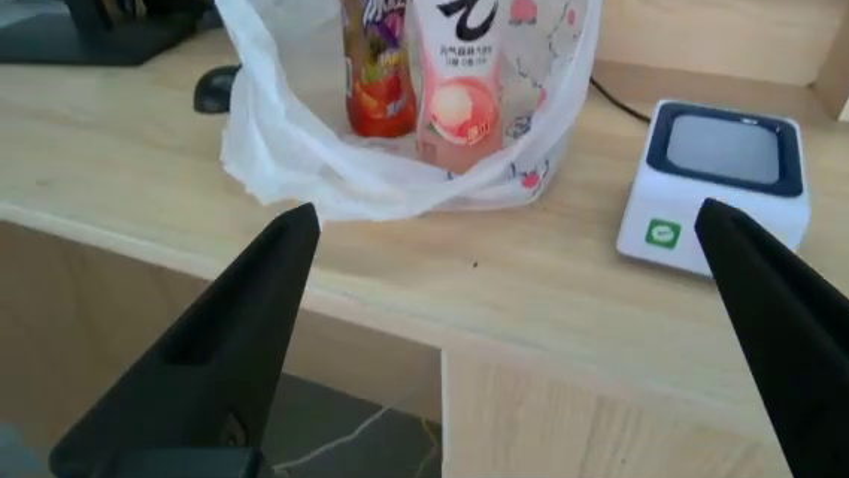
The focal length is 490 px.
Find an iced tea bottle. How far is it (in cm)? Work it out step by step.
Location: (373, 53)
Endpoints: (344, 55), (404, 51)
Apparent size = sqrt((404 - 344)^2 + (55 - 51)^2) = 60 px
True size: about 5.1 cm
Depth = focal length * true size / apparent size = 490 * 5.1 / 60 = 41.6 cm
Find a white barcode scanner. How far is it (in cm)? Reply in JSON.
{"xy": [718, 185], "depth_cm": 28.4}
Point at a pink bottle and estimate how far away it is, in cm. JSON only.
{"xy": [466, 73], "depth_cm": 32.9}
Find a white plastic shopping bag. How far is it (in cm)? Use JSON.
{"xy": [299, 148], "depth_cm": 32.8}
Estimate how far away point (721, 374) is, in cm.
27.0
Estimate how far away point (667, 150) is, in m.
0.319
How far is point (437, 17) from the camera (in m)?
0.305
